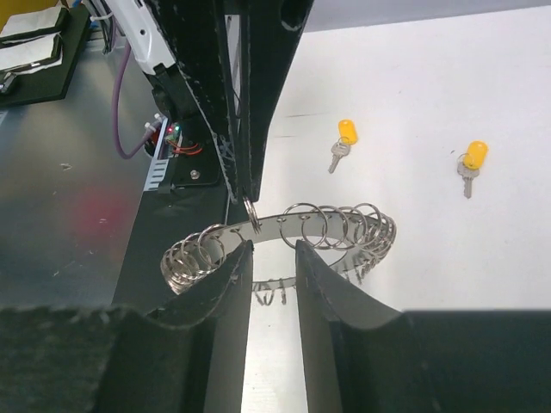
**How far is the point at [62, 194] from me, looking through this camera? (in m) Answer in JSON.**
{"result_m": 0.517}

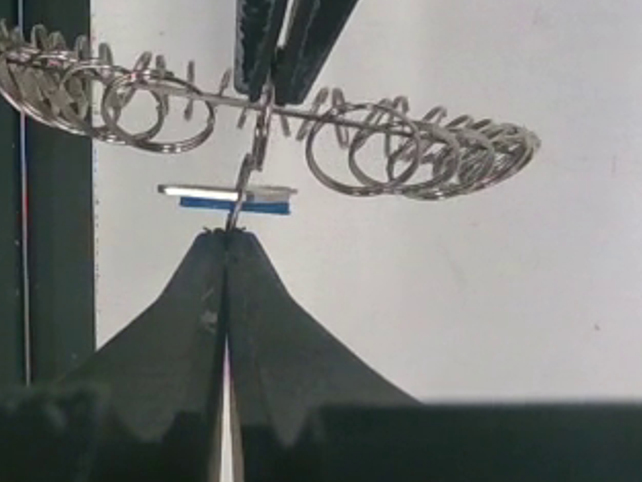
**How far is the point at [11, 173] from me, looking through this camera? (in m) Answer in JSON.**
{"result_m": 0.384}

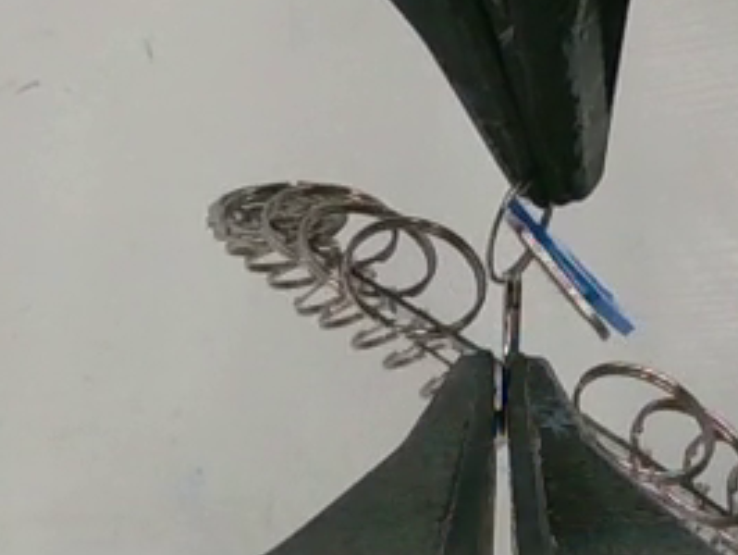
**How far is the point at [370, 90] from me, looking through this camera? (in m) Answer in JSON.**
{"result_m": 0.483}

